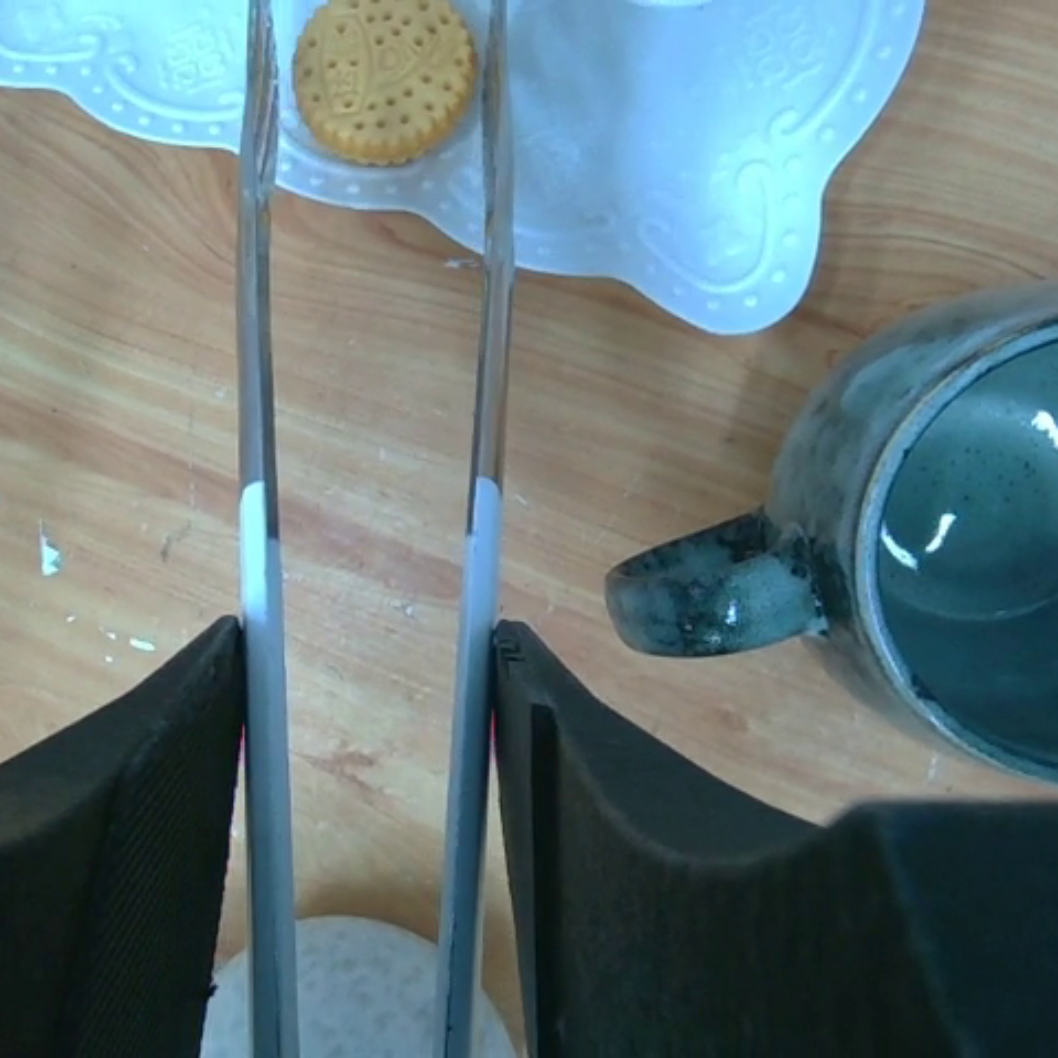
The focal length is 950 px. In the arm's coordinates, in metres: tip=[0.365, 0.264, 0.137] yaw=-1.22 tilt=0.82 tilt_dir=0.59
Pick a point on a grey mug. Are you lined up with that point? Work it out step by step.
Grey mug: pixel (1048, 538)
Spot straight below the gripper: (502, 563)
Offset right in the picture ≈ 0.133 m
Offset up in the picture ≈ 0.010 m
Picture right, in the arm's axes = (cos(yaw), sin(yaw)) = (cos(-1.22), sin(-1.22)) = (0.344, -0.939)
Picture up, in the arm's axes = (-sin(yaw), cos(yaw)) = (0.939, 0.344)
Move = offset right × picture right + offset up × picture up = 0.133 × (0.344, -0.939) + 0.010 × (0.939, 0.344) = (0.055, -0.121) m
Target = tip + move = (0.365, 0.264) + (0.055, -0.121) = (0.420, 0.143) m
Length of the move = √(0.055² + (-0.121)²) = 0.133 m
Lined up (within 0.02 m)? 0.133 ≥ 0.02, so no
